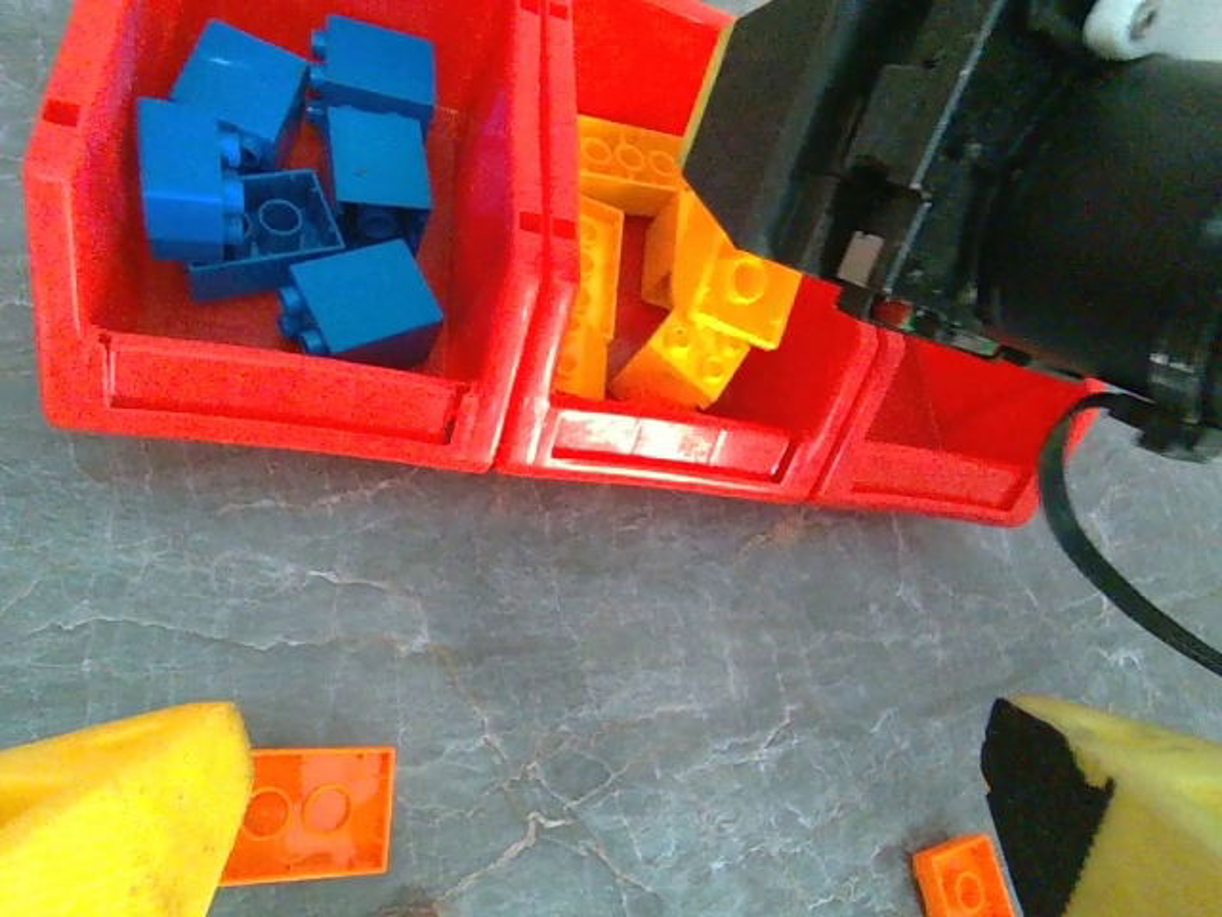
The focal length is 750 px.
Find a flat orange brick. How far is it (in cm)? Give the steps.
Location: (316, 812)
Edges: (305, 747), (310, 879)
Size in pixels = sqrt((310 - 305)^2 + (879 - 747)^2) = 132 px
True size ≈ 3.3 cm
Depth = focal length * true size / size in pixels = 750 * 3.3 / 132 = 18.8 cm
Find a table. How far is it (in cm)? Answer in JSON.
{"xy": [669, 633], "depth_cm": 27.4}
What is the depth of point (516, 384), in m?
0.223
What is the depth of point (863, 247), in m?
0.143
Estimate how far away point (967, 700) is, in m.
0.320
